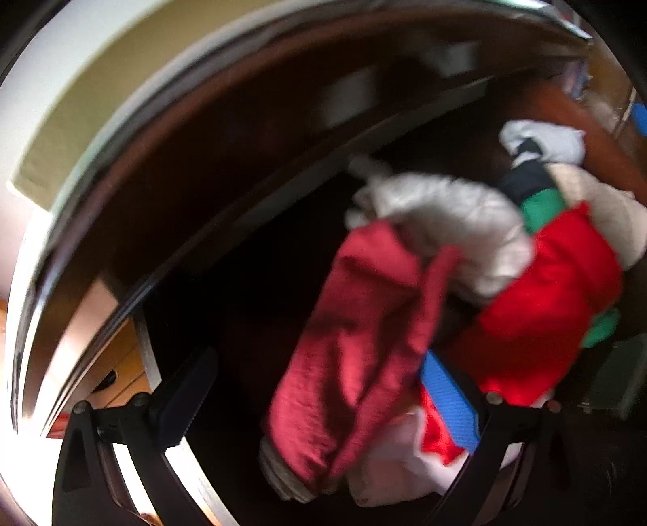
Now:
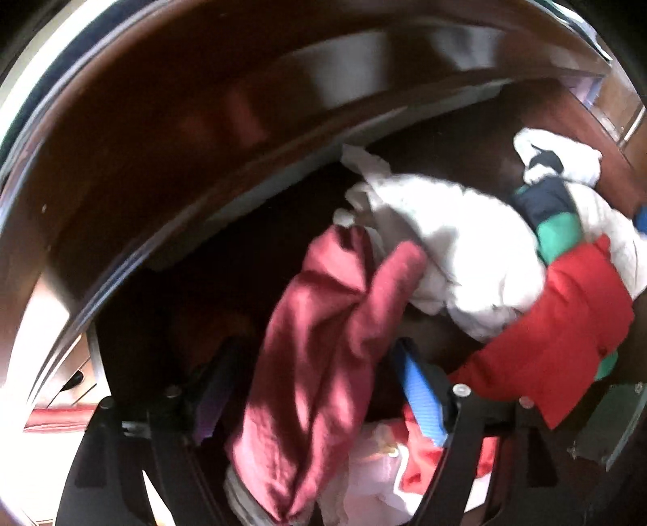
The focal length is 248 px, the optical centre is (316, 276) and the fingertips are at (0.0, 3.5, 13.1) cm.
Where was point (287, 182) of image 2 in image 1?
[302, 191]
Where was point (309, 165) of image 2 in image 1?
[321, 175]
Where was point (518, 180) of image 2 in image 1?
[507, 167]
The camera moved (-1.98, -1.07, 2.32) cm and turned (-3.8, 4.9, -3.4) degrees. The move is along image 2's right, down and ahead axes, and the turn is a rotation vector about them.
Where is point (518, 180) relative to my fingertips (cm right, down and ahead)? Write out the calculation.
In image 1: (507, 167)
Lens distortion: too large to triangulate
Depth by eye ≈ 15.2 cm
Right of the camera ≈ 17.9 cm
Down from the camera ≈ -8.5 cm
From the fingertips = (right, down, depth) - fingertips = (17.9, -8.5, 15.2) - (0.0, 3.5, 13.1) = (17.9, -12.0, 2.1) cm
Between the fingers? no
